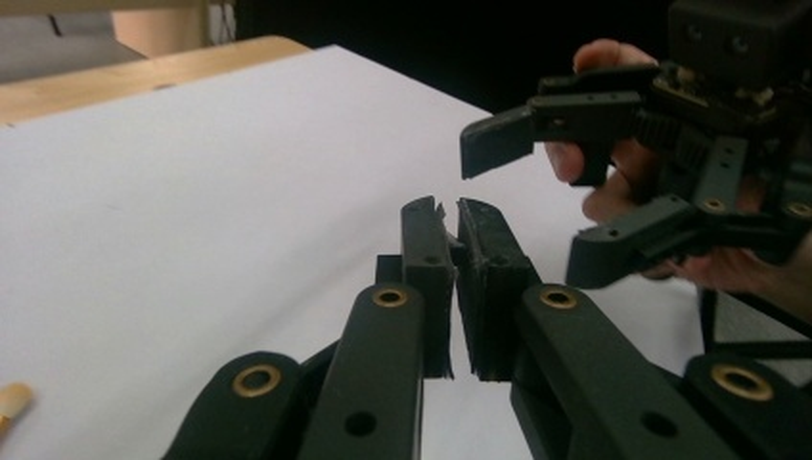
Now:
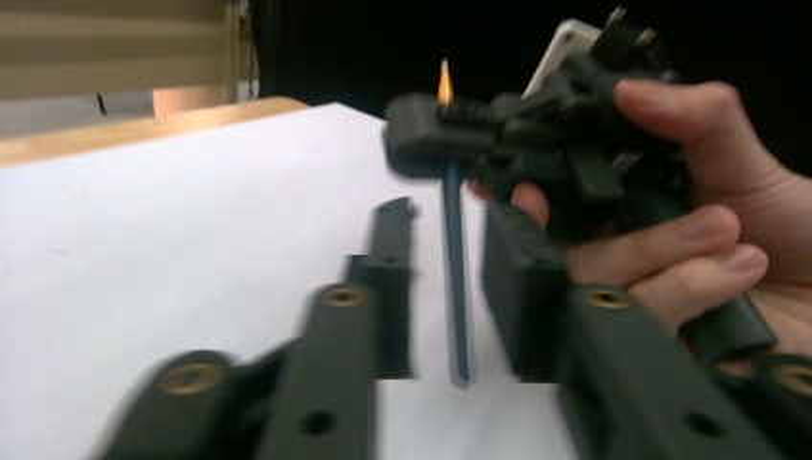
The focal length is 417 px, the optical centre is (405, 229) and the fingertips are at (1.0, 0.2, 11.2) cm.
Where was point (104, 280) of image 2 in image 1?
[162, 236]
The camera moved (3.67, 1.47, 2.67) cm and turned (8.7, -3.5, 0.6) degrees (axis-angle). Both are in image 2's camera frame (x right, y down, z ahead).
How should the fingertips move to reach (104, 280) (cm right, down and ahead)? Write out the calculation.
Match in image 1: (162, 236)
Lens distortion: small
With the camera's turn undone = (162, 236) rotated by (-8.7, 3.5, -0.6) degrees = (192, 301)
Parallax in x = 192 - 104 = 88 px
Pixels from centre = 192 - 405 = -213 px
Depth = (focal length · move right - pixels from centre · move ahead) / parallax = (417 · 3.67 - (-213) · 2.67) / 88 = (1530.39 - (-568.71)) / 88 = 2099.1 / 88 = 23.9 cm
Right of the camera ≈ -17.4 cm
Down from the camera ≈ 3.0 cm
From the fingertips = (right, down, depth) - fingertips = (-17.4, 3.0, 23.9) - (1.0, 0.2, 11.2) = (-18.4, 2.8, 12.7) cm
Between the fingers? no
